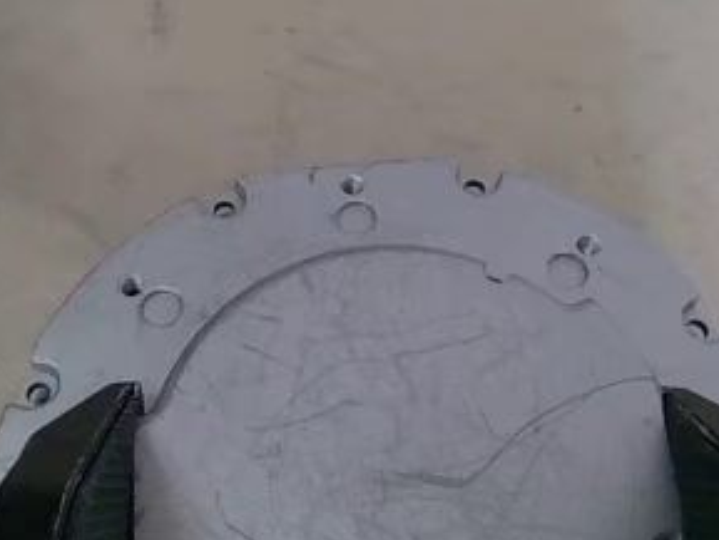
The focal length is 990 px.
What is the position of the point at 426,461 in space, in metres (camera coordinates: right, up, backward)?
(0.007, -0.019, -0.099)

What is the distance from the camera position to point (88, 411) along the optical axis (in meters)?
0.094

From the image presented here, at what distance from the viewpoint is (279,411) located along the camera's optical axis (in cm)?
10.1

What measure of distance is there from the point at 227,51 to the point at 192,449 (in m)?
0.097

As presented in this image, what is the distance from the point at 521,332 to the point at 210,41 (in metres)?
0.096

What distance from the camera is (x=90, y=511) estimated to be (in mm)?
80

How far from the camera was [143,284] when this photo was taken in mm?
111

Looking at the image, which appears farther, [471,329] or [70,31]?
[70,31]

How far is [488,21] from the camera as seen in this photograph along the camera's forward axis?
18.3cm

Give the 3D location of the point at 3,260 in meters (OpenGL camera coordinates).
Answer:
(-0.056, 0.002, -0.151)

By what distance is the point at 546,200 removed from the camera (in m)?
0.121

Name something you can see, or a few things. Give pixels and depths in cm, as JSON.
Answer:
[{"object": "lid", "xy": [376, 471], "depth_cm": 9.8}]

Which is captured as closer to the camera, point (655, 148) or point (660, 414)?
point (660, 414)

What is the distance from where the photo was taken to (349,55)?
178mm

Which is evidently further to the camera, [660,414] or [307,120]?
[307,120]

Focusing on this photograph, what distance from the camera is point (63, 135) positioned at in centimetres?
16.5
